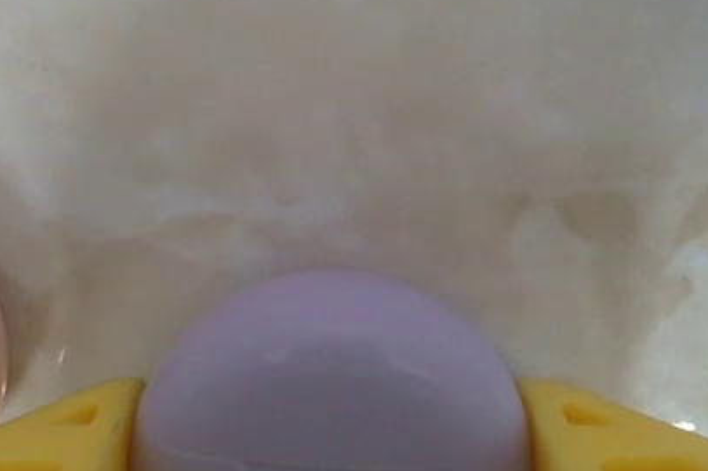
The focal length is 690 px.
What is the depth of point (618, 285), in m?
0.091
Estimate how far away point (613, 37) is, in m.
0.086
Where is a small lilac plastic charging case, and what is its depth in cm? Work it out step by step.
Pixel: (333, 424)
Endpoints: (138, 421), (524, 421)
Size in pixels = 524 - 138 = 386 px
Actual size: about 4.4 cm
Depth = focal length * actual size / size in pixels = 690 * 4.4 / 386 = 7.9 cm
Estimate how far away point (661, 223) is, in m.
0.089
